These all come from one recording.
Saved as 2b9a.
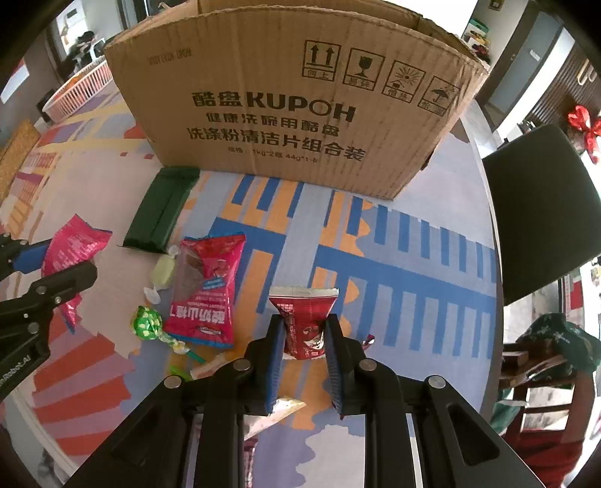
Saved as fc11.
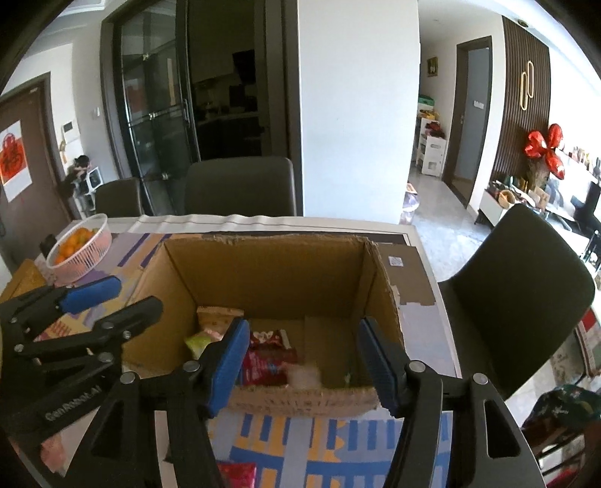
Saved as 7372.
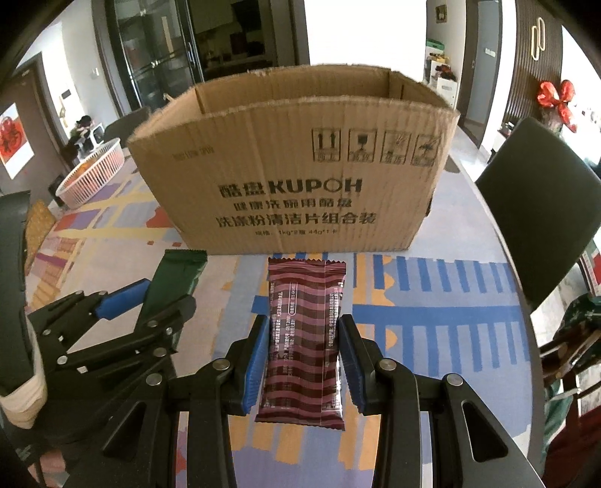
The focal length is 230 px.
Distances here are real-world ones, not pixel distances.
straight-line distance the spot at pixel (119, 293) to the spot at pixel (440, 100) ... 27.3 centimeters
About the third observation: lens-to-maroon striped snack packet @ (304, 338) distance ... 11.4 centimeters
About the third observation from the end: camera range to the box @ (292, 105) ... 11.5 centimeters
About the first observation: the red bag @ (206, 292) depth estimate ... 14.4 centimeters
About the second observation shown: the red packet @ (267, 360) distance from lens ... 26.8 centimeters
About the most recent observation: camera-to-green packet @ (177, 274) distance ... 16.4 centimeters
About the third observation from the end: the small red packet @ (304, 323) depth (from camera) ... 11.1 centimeters
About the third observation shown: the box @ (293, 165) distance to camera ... 14.1 centimeters
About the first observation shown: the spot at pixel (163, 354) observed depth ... 14.1 centimeters
